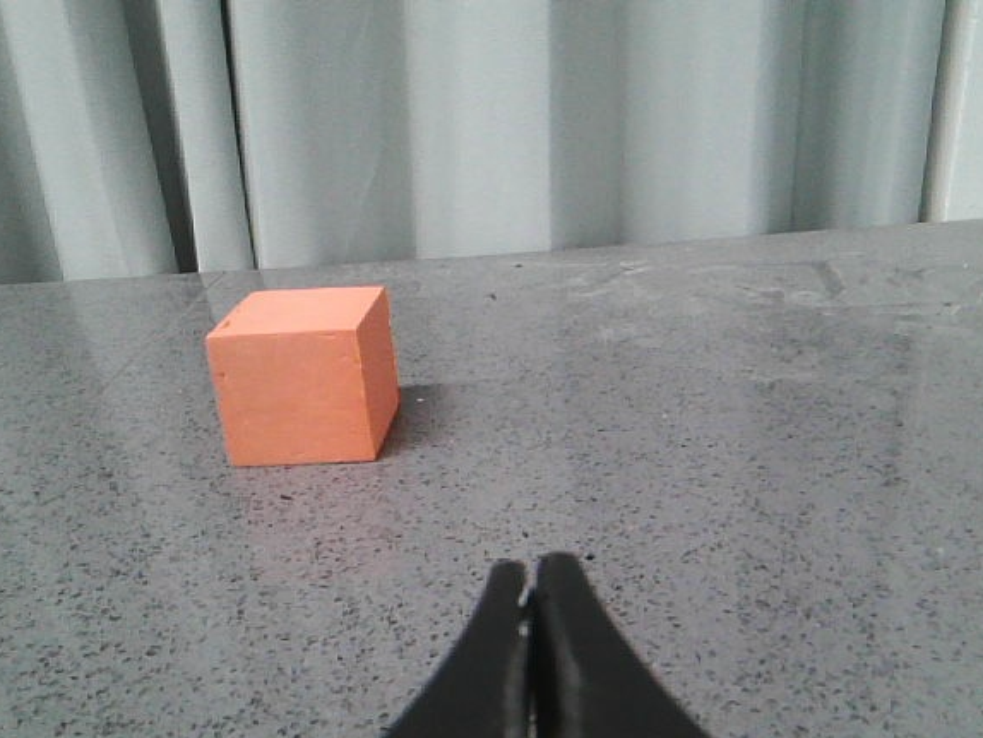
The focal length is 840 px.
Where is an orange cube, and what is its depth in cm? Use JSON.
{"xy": [303, 363], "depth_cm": 33.7}
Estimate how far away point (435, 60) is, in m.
0.620
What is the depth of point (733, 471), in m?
0.332
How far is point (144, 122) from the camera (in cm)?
62.8
